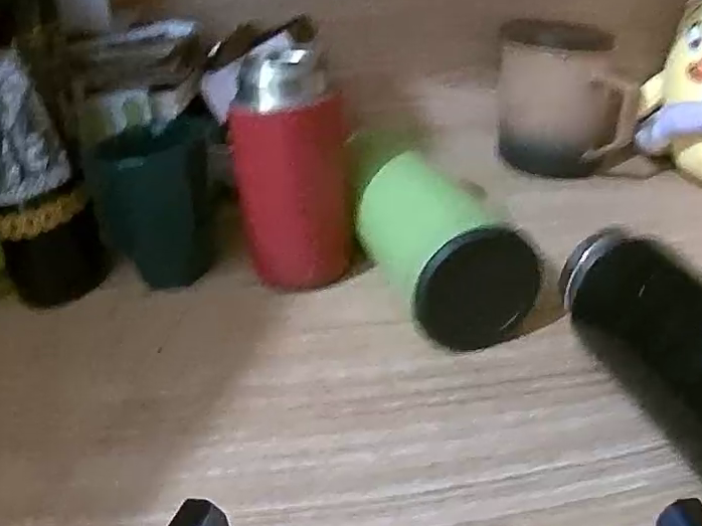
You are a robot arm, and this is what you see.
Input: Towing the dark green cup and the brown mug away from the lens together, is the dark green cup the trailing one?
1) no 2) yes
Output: 2
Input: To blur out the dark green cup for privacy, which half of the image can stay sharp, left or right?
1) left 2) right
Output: 2
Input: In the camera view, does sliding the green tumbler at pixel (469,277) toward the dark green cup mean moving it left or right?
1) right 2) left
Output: 2
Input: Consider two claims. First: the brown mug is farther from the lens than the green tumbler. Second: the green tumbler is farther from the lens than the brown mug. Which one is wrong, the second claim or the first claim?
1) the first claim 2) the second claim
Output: 2
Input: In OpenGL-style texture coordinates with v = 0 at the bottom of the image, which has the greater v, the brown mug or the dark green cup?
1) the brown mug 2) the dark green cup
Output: 1
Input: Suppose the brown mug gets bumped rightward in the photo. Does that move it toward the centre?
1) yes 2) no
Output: 2
